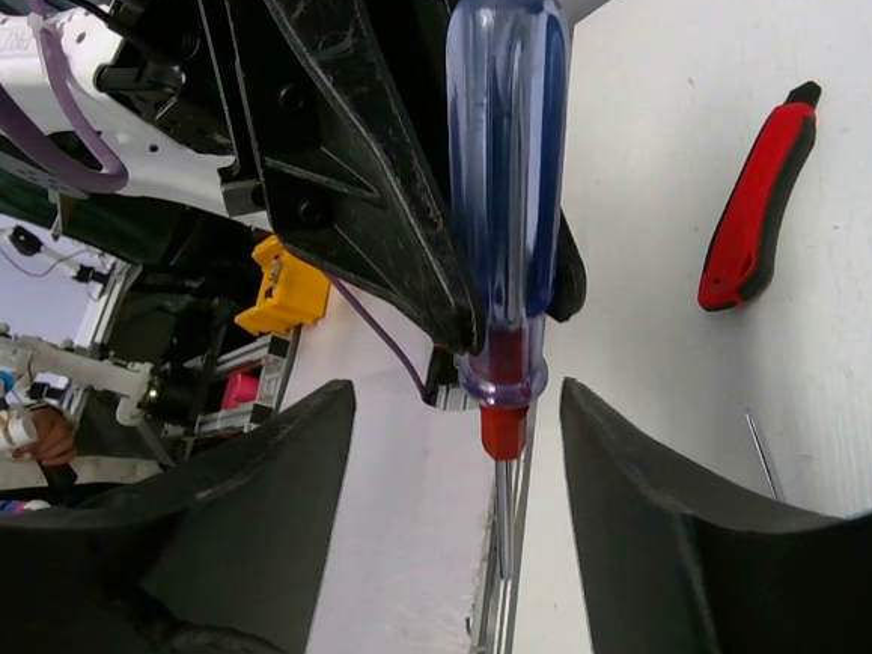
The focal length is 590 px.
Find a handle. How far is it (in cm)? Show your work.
Pixel: (741, 256)
Endpoints: (733, 188), (787, 204)
Size in the image = √((787 - 733)² + (204 - 188)²) = 56 px
Real size ≈ 3.3 cm
Distance = focal length · real size / size in the image = 590 · 3.3 / 56 = 34.8 cm
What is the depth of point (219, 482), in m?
0.080
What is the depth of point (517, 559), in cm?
43.6
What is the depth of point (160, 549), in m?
0.059
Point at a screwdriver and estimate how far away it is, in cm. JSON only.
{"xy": [506, 47], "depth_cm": 9.0}
